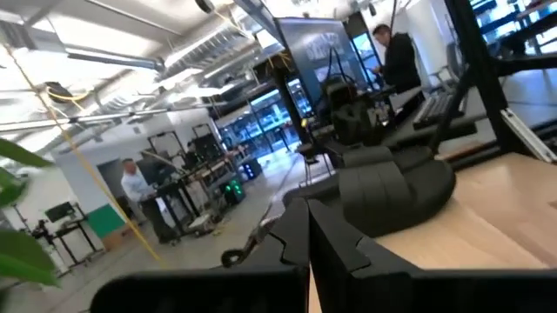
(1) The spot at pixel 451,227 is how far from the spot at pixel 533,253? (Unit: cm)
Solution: 22.5 cm
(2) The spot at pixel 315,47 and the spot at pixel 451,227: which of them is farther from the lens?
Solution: the spot at pixel 315,47
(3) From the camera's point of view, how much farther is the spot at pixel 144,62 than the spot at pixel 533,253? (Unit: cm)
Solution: 352.0 cm
